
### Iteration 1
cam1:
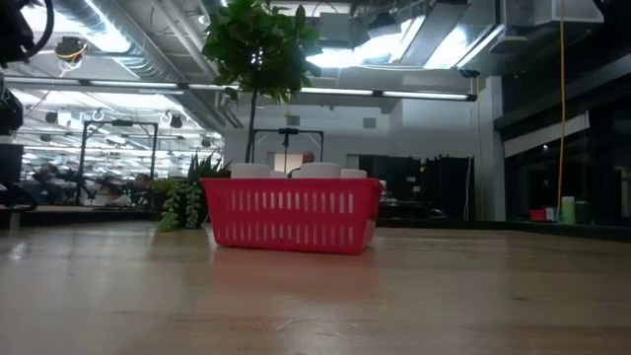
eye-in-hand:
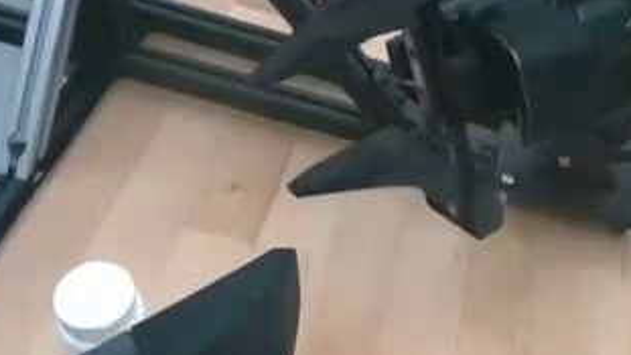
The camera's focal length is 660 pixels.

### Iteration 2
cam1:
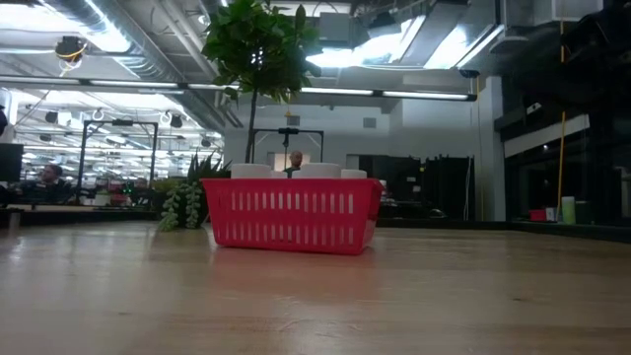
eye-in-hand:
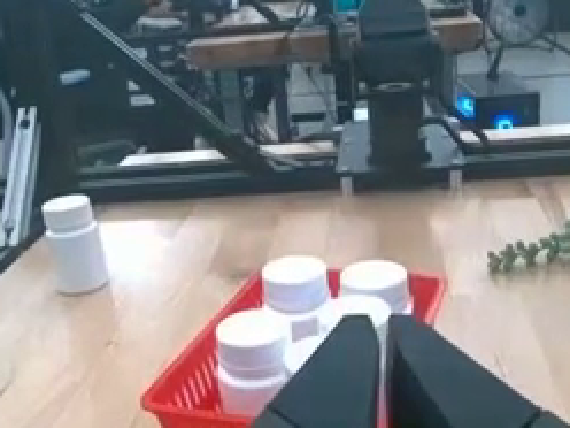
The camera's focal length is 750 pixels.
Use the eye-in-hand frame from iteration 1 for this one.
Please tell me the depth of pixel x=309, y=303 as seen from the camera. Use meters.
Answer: roughly 0.418 m
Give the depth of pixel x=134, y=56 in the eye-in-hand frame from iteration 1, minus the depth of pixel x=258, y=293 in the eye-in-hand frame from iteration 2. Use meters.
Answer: 0.079 m
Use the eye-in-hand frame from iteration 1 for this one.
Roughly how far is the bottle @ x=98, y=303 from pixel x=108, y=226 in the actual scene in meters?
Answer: roughly 0.114 m
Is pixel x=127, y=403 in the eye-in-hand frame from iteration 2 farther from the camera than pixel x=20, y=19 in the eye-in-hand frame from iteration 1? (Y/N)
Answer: N
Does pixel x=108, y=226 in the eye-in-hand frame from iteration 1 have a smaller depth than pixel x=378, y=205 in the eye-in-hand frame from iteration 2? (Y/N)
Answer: Y
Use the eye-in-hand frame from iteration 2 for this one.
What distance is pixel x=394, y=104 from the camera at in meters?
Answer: roughly 0.736 m
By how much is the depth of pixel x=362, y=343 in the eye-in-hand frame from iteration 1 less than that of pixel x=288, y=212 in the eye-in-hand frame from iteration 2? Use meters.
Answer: 0.306 m
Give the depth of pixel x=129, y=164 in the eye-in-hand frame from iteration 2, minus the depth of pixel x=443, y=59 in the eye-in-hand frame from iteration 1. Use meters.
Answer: 0.552 m
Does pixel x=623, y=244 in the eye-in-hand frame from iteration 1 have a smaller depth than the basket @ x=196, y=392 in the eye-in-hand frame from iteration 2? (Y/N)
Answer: N
